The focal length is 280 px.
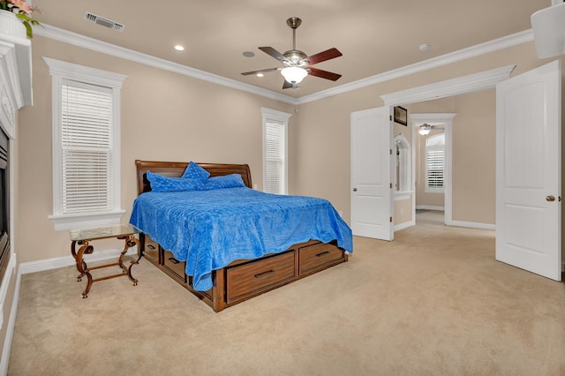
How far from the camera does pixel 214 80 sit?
4.96m

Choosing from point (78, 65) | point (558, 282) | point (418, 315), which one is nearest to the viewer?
point (418, 315)

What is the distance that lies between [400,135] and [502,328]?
471cm

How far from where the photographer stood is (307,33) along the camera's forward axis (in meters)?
3.44

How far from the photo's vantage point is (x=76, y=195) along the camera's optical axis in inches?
142

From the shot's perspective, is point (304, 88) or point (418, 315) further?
point (304, 88)

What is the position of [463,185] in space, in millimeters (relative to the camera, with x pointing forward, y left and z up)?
(6621, -4296, 53)

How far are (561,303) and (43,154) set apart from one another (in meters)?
5.63

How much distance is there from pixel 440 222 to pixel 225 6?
6631 mm

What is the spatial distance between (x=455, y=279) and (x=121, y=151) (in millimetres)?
4556

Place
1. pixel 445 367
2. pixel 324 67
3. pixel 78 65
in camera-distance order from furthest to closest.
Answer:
pixel 324 67, pixel 78 65, pixel 445 367

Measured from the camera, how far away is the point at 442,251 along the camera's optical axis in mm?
4227

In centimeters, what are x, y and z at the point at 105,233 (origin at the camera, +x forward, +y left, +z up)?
(274, 175, -45)

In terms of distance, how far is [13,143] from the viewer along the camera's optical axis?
103 inches

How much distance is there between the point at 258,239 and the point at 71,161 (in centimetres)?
280

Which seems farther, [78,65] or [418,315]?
[78,65]

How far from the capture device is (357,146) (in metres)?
5.29

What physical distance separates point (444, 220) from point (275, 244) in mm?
5979

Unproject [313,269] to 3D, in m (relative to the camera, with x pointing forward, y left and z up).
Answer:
(3.19, -0.36, -0.94)

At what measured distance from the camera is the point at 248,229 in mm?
2566

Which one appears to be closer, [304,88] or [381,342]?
[381,342]

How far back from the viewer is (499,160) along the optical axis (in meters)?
3.60

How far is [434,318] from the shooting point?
2197 millimetres
